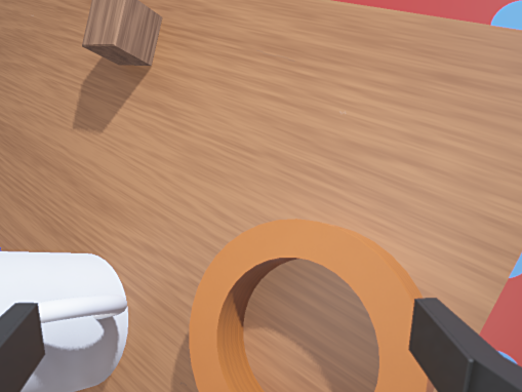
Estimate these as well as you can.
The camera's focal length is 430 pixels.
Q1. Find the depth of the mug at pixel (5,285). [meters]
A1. 0.207 m.

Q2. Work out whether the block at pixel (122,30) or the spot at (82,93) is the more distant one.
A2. The spot at (82,93).

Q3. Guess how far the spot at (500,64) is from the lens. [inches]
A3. 7.1 in.

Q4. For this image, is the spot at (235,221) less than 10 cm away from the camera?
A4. No.

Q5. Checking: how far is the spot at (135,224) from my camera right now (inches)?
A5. 10.7 in.

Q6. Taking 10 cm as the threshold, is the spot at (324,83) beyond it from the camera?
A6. Yes.

